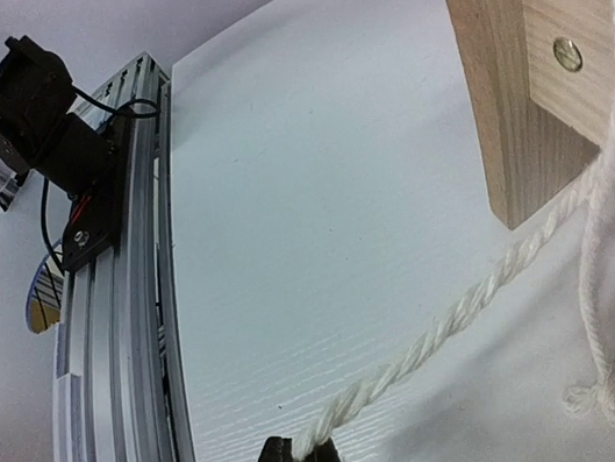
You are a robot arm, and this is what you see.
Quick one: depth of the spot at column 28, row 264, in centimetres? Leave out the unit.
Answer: 36.4
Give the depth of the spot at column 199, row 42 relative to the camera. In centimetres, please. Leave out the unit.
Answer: 46.6
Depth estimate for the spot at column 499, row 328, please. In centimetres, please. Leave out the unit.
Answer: 15.0
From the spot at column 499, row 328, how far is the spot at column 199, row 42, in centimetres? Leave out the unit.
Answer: 47.8
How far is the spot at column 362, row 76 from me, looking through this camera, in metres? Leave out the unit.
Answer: 0.273
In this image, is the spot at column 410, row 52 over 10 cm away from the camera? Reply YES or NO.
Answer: YES
